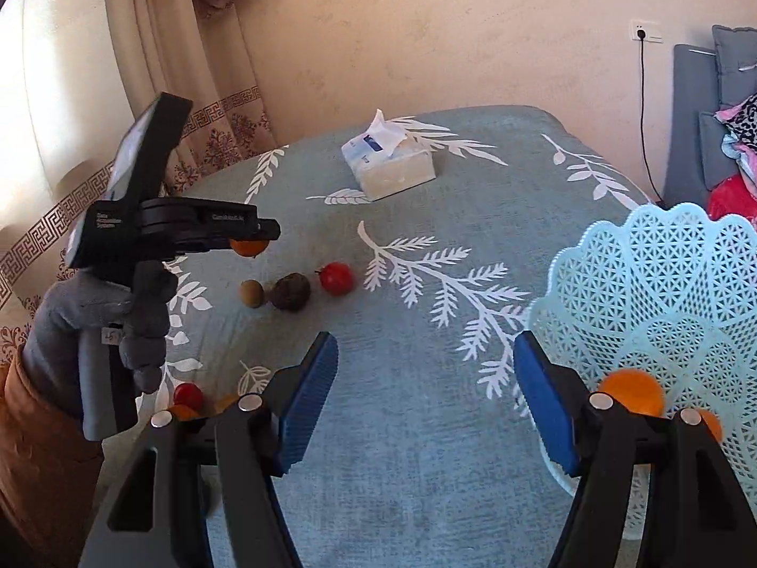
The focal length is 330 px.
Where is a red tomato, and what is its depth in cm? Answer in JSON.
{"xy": [335, 276], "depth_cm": 27.4}
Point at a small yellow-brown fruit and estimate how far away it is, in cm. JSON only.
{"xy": [253, 298], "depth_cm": 28.3}
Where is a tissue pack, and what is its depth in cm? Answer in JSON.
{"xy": [386, 159], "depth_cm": 37.6}
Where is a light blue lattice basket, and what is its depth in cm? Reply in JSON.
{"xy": [685, 298], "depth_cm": 18.2}
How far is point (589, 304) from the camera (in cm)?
19.4
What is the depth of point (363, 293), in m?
0.28
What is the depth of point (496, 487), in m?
0.14
